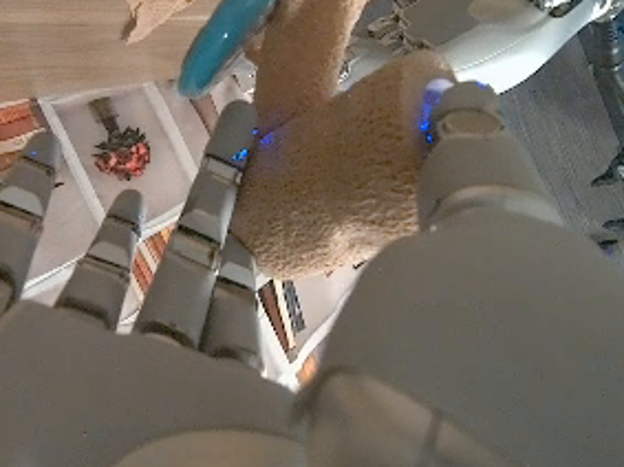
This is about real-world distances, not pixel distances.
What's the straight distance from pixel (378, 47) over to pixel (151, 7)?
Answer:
approximately 31.5 cm
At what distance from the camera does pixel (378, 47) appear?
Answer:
approximately 27.1 cm
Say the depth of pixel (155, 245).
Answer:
approximately 64.6 cm
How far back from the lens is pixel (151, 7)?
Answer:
approximately 48.0 cm
